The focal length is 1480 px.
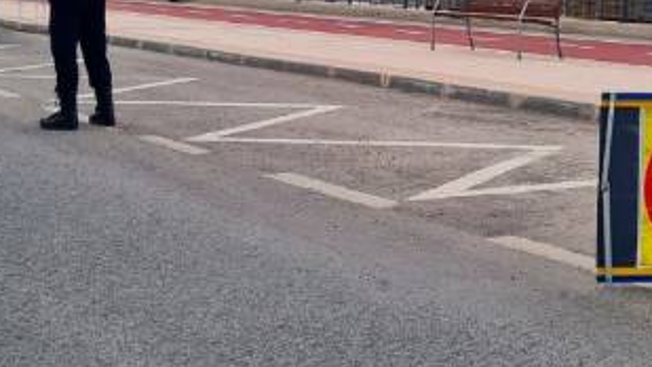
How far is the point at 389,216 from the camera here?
7509mm

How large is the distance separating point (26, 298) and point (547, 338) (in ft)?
6.29

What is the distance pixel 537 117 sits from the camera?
39.5 feet

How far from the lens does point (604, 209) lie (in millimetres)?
5957

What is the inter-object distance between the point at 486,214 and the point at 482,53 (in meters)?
10.7

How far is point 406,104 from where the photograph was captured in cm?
1286

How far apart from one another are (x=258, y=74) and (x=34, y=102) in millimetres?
3830

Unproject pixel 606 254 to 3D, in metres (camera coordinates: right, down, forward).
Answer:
(1.08, 0.27, 5.96)

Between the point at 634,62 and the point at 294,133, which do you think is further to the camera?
the point at 634,62

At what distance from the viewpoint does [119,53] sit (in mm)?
18598

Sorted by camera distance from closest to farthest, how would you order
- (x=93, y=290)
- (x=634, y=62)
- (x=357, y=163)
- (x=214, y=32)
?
(x=93, y=290) < (x=357, y=163) < (x=634, y=62) < (x=214, y=32)

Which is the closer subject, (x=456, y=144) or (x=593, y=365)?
(x=593, y=365)

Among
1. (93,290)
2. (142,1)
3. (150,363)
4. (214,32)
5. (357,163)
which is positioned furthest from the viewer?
(142,1)

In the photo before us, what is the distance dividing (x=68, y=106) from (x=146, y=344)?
229 inches

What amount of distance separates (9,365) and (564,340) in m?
1.90

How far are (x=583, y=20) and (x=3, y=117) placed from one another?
14.2 meters

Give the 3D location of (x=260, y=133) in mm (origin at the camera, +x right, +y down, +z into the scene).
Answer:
(-471, -357, 10706)

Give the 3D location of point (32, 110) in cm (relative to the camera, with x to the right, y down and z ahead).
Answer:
(-237, -59, 1186)

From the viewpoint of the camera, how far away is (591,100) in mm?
12201

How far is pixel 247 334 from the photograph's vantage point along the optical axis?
5163 millimetres

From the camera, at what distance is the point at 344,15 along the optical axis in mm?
28708

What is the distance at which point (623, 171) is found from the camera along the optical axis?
597cm

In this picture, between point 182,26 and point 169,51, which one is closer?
point 169,51
